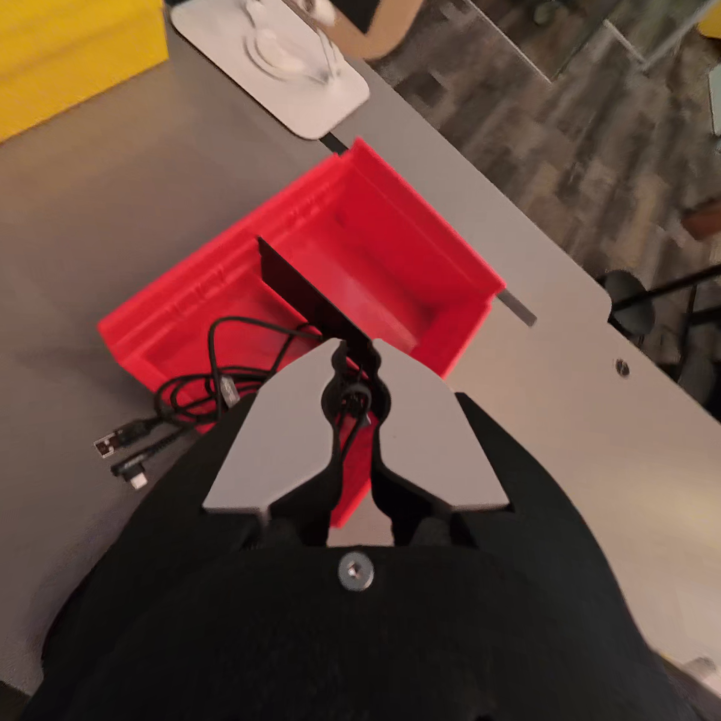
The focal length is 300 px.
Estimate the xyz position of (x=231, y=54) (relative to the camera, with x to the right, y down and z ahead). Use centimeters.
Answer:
(-16.5, -39.2, 38.7)

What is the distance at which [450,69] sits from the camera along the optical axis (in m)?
1.690

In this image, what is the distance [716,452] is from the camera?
0.581m

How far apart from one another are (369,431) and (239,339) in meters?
0.165

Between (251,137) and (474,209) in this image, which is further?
(474,209)

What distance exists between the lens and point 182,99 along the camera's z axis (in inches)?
14.05

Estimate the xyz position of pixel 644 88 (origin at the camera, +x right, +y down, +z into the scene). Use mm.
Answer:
(2283, -2184, 2428)

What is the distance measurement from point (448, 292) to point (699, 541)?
0.627 m

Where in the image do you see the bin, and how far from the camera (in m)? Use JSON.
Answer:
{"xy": [218, 273], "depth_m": 0.253}

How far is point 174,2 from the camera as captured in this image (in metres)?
0.382

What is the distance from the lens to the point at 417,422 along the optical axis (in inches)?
3.35

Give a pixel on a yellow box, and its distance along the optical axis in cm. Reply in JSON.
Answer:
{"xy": [70, 58], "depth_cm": 28.2}

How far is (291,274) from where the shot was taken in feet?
0.913

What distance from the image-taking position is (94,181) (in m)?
0.307

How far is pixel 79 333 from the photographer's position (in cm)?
27.6

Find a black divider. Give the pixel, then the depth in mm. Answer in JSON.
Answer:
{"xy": [308, 296], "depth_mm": 291}

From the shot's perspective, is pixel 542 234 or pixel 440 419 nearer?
pixel 440 419

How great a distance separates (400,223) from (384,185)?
4.2cm

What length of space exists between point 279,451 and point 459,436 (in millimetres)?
47

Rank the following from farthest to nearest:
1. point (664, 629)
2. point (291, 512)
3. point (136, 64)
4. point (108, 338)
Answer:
point (664, 629) > point (136, 64) > point (108, 338) > point (291, 512)
